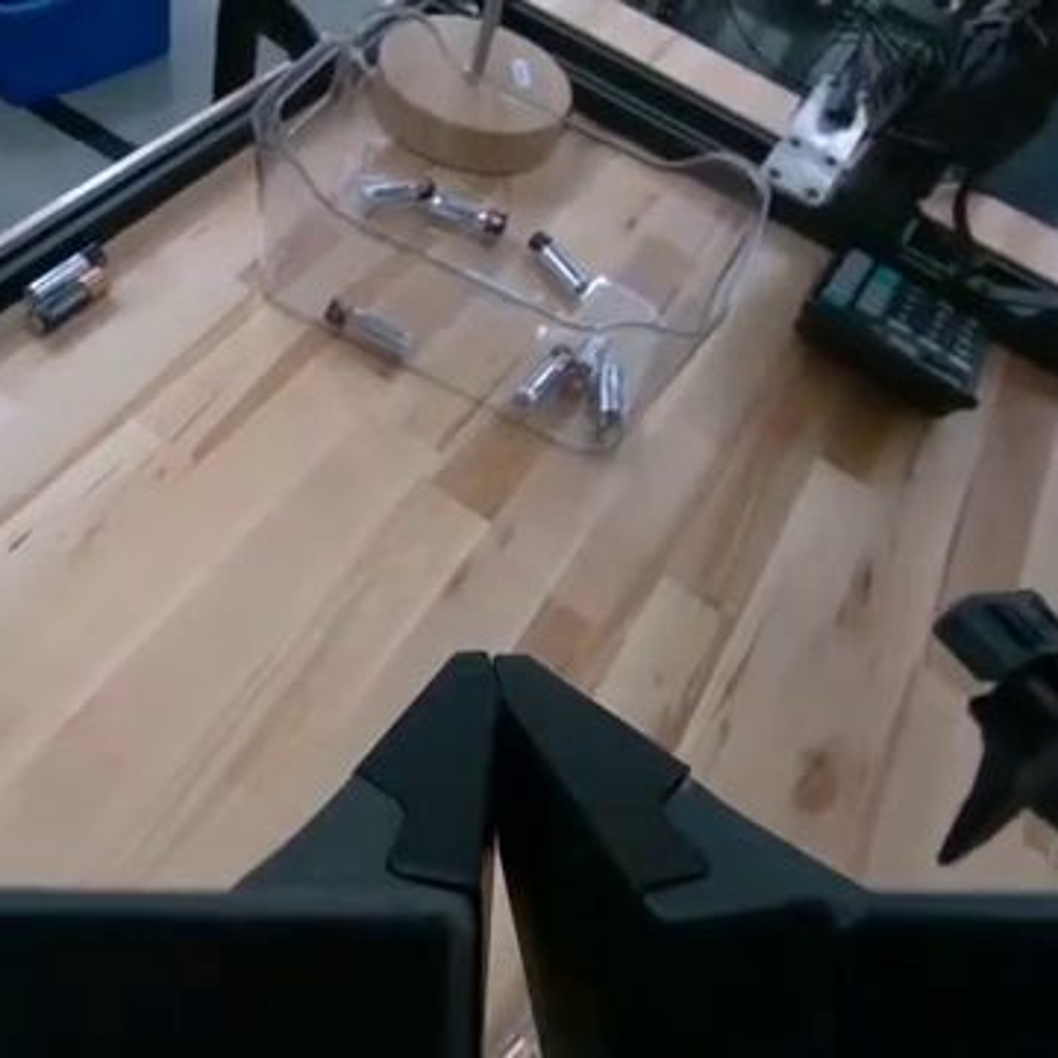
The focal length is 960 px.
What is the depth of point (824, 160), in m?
0.709
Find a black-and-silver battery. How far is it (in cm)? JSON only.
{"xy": [371, 333], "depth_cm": 54.5}
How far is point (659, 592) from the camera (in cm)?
48.9
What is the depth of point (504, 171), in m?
0.655
